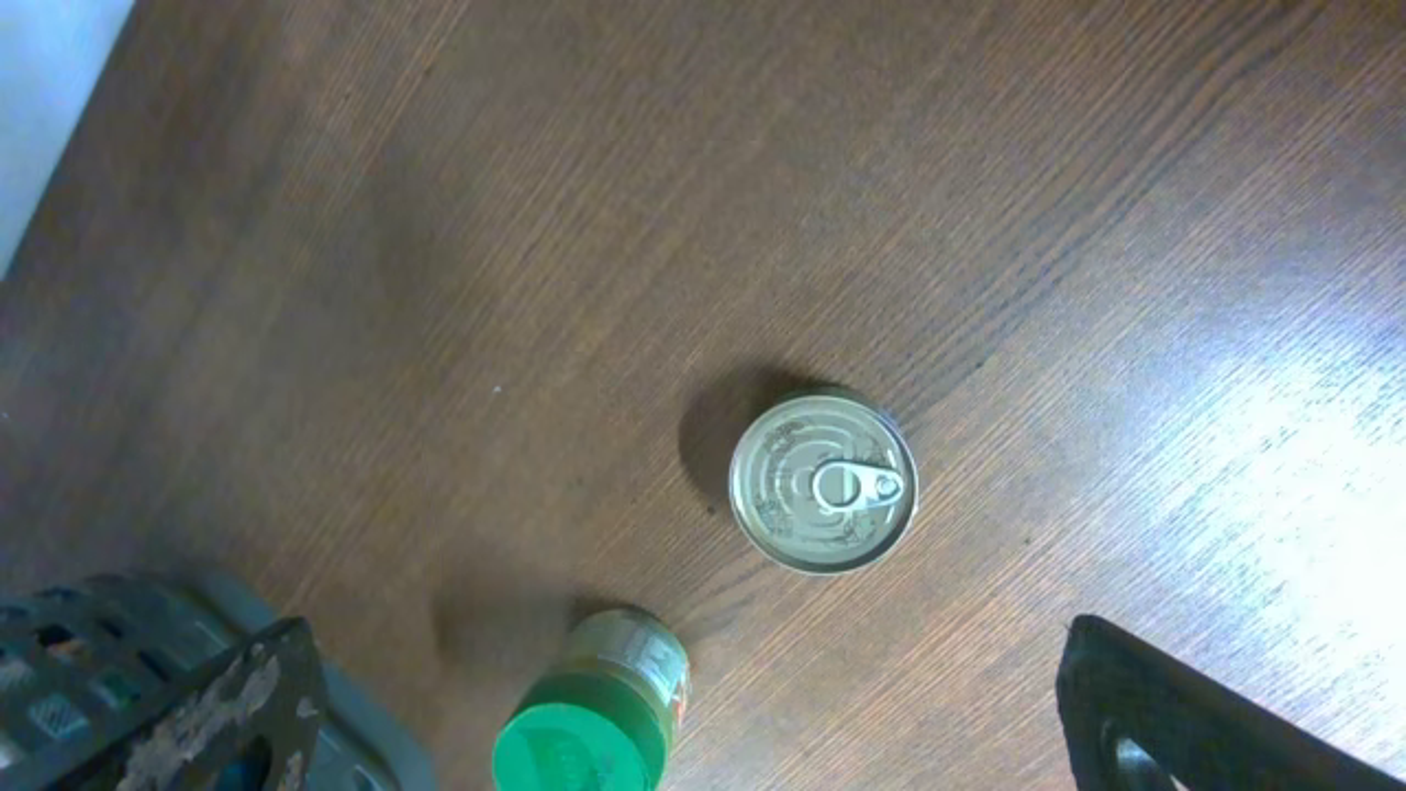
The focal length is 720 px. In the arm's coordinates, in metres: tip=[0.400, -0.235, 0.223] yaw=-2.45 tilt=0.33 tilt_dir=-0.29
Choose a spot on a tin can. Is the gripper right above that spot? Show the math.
Tin can: at (822, 475)
Where the gripper would land: (792, 405)
Gap right in the picture ~ 0.013 m
Gap up in the picture ~ -0.029 m
Picture right, in the arm's axes = (cos(yaw), sin(yaw)) = (cos(-2.45), sin(-2.45)) = (-0.770, -0.638)
Picture up, in the arm's axes = (-sin(yaw), cos(yaw)) = (0.638, -0.770)
Move = gap right * picture right + gap up * picture up = 0.013 * (-0.770, -0.638) + (-0.029) * (0.638, -0.770) = (-0.029, 0.014) m
Goal = tip + move = (0.400, -0.235) + (-0.029, 0.014) = (0.371, -0.221) m
Length of the move = sqrt((-0.029)**2 + 0.014**2) = 0.032 m
Lined up (within 0.02 m)? 0.032 >= 0.02, so no
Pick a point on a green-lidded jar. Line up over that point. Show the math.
Green-lidded jar: at (587, 734)
Where the gripper would land: (792, 405)
Gap right in the picture ~ -0.071 m
Gap up in the picture ~ -0.124 m
Picture right, in the arm's axes = (cos(yaw), sin(yaw)) = (cos(-2.45), sin(-2.45)) = (-0.770, -0.638)
Picture up, in the arm's axes = (-sin(yaw), cos(yaw)) = (0.638, -0.770)
Move = gap right * picture right + gap up * picture up = -0.071 * (-0.770, -0.638) + (-0.124) * (0.638, -0.770) = (-0.024, 0.141) m
Goal = tip + move = (0.400, -0.235) + (-0.024, 0.141) = (0.376, -0.094) m
Length of the move = sqrt((-0.024)**2 + 0.141**2) = 0.143 m
Lined up already (within 0.02 m)? 0.143 >= 0.02, so no
